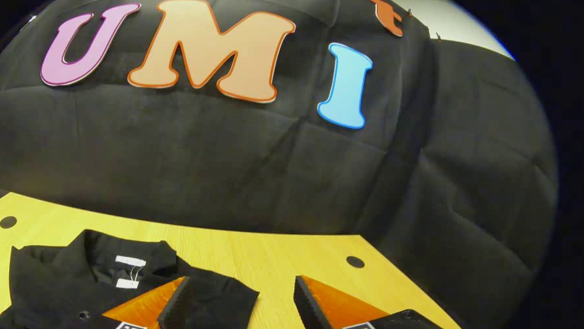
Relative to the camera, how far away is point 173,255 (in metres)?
0.278

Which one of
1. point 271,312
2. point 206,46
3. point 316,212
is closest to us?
point 271,312

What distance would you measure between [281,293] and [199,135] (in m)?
0.401

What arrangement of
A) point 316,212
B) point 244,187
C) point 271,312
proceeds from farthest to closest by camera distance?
point 316,212 → point 244,187 → point 271,312

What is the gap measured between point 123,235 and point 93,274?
0.464ft

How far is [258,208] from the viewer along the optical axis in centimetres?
53.1

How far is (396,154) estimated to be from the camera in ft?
2.118

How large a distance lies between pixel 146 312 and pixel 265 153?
45.2 cm

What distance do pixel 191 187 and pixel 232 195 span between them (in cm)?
10.5

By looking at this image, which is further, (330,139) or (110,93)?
(330,139)

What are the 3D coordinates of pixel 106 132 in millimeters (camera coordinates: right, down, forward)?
(-371, -93, 296)

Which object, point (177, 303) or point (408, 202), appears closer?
point (177, 303)

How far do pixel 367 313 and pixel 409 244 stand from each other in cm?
66.5

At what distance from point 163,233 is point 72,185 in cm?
27.3

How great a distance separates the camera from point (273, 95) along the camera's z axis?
462mm

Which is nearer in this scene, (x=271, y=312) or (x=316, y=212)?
(x=271, y=312)

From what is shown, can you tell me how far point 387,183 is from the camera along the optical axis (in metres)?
0.658

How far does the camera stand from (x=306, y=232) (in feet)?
2.044

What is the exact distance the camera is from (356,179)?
2.129 feet

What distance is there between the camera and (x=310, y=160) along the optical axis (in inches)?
21.75

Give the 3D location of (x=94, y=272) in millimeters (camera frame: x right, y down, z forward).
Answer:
(-296, 183, 163)

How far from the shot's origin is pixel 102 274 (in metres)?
0.172

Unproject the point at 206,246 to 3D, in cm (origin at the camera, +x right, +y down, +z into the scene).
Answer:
(-17.6, 19.7, 37.8)
